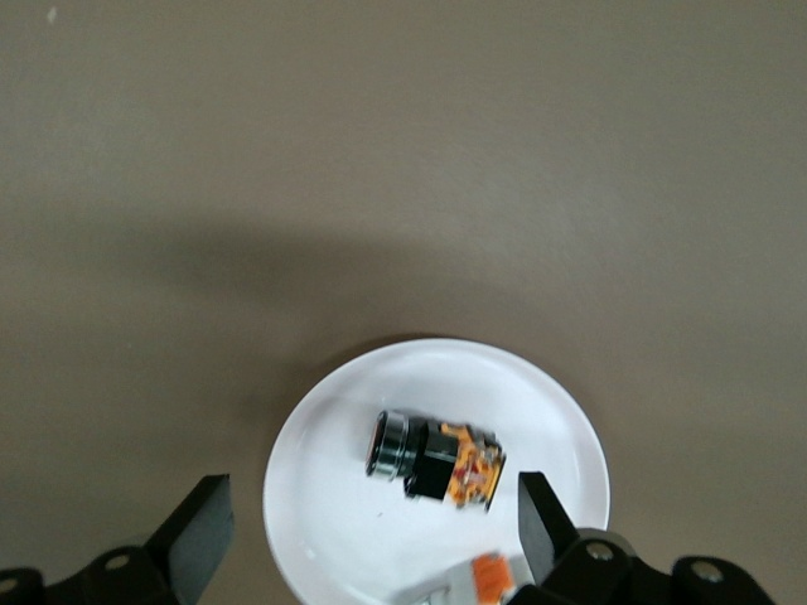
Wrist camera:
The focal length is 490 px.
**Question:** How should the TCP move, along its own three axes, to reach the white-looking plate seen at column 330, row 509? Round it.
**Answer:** You'd move 0.03 meters to the left, 0.07 meters down and 0.10 meters forward.

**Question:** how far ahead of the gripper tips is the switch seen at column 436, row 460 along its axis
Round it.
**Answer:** Still 0.07 meters.

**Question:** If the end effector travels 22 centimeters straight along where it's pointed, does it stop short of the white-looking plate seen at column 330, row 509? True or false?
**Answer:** False

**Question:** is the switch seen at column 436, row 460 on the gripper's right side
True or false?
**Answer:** True

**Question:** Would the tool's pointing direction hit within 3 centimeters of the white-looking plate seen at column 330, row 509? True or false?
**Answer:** False

